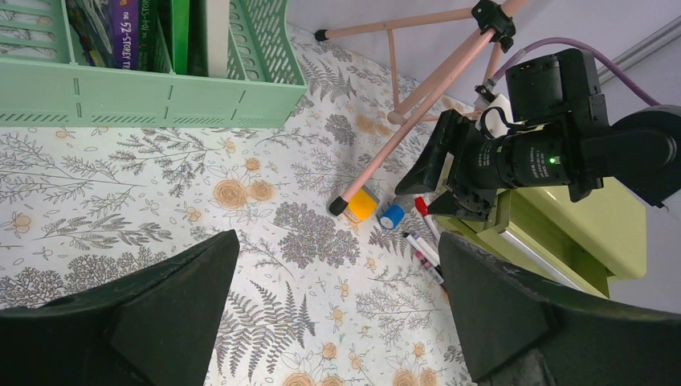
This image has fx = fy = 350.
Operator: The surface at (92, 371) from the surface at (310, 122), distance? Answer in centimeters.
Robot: 50.6 cm
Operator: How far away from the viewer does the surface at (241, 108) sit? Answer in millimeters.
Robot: 434 mm
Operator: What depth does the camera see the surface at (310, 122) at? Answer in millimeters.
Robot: 547 mm
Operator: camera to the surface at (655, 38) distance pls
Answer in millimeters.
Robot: 694 mm
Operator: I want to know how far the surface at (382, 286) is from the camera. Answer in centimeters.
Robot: 48.3 cm
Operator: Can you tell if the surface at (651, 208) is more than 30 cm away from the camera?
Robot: yep
